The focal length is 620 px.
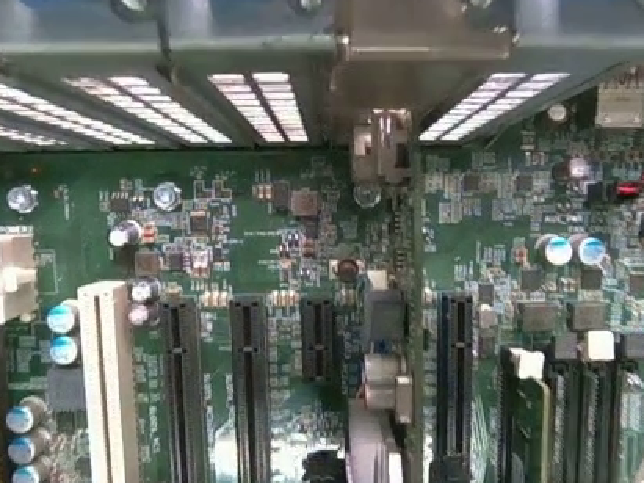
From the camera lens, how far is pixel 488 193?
0.602 feet

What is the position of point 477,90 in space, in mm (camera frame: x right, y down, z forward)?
(25, -24, 100)

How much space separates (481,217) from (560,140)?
0.106ft

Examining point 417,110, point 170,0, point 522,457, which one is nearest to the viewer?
point 170,0

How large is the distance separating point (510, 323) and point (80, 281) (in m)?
0.13

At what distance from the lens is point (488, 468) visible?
7.31 inches

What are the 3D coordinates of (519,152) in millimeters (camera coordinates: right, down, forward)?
(59, -26, 183)

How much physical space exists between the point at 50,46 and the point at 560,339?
0.14 metres

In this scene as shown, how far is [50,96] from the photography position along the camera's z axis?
4.00 inches

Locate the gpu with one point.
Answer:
[386, 381]

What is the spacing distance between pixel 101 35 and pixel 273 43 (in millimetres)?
20

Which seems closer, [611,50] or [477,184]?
[611,50]

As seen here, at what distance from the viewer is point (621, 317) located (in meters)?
0.18

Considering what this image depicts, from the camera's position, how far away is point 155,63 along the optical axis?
8.3cm

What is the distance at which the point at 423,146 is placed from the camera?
183 millimetres

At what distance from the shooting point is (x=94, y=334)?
175 millimetres

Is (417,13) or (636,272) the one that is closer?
(417,13)

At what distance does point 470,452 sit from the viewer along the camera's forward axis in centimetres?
18.5
